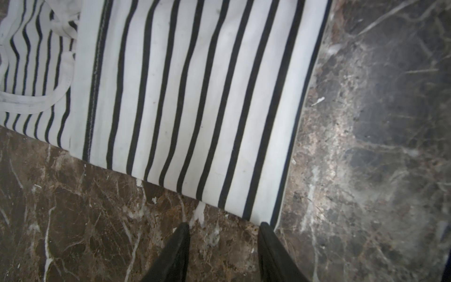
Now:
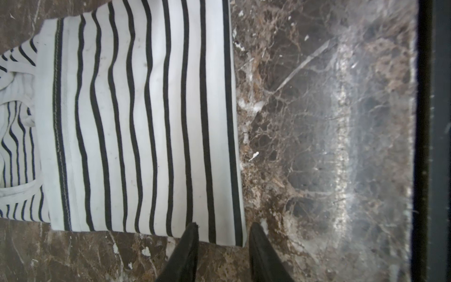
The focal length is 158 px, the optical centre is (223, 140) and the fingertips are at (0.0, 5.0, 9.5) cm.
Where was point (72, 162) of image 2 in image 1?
[105, 91]
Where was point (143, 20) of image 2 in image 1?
out of view
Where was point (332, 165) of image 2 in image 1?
[402, 120]
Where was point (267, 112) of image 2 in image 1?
[343, 56]
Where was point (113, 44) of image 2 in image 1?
out of view
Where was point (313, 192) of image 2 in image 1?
[375, 145]
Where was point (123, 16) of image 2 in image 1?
out of view
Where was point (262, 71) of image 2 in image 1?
[346, 12]
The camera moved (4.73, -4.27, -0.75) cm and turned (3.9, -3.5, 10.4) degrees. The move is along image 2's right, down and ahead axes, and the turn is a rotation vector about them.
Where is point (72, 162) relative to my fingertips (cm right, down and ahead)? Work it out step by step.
Same point in image 1: (105, 91)
Lens distortion: small, but non-square pixels can throw off triangulation
Depth by eye ≈ 16.9 cm
Right of the camera ≈ -16.2 cm
Down from the camera ≈ 2.2 cm
From the fingertips = (right, down, depth) − fingertips = (-16.2, 2.2, 16.9) − (0.0, 5.0, 9.5) = (-16.2, -2.8, 7.4) cm
Between the fingers? no
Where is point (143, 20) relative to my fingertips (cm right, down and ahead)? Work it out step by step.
Same point in image 1: out of view, so can't triangulate
Depth by eye ≈ 14.0 cm
Right of the camera ≈ -7.1 cm
Down from the camera ≈ -10.0 cm
From the fingertips = (right, down, depth) − fingertips = (-7.1, -10.0, 14.0) − (0.0, 5.0, 9.5) = (-7.1, -15.0, 4.5) cm
Between the fingers? no
